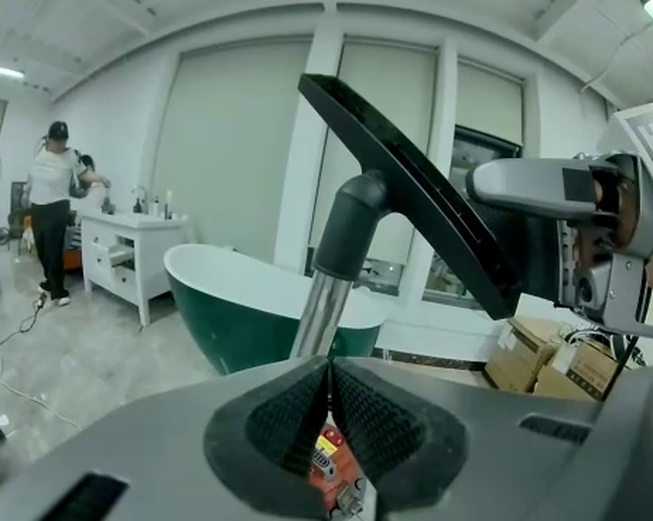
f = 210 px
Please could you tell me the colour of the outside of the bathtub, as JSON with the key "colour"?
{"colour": "green"}
distance from camera to the surface at (215,129)?
1.58 metres
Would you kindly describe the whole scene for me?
This is a wide-angle view of a bright indoor room, with a gripper in the foreground and a metal tube with a flat black head rising just beyond it. A bathtub stands near tall windows with pale blinds, and cardboard boxes sit on the right. On the left, a person in a cap stands near a white cabinet.
is the nozzle near (412,198) further away than 0.24 metres from cam
no
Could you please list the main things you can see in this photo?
I can see a gripper, a metal tube with a flat head, a bathtub, a cabinet with drawers, cardboard boxes, windows with blinds and a person in a cap.
How much more depth does the surface at (308,113) have than the wand tube near (322,309)?
1.17 metres
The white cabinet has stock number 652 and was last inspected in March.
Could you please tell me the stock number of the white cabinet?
The white cabinet's stock number is 652.
How far are the surface at (215,129) and the wand tube near (322,309) from each other?
2.10 metres
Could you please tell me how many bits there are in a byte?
Eight bits
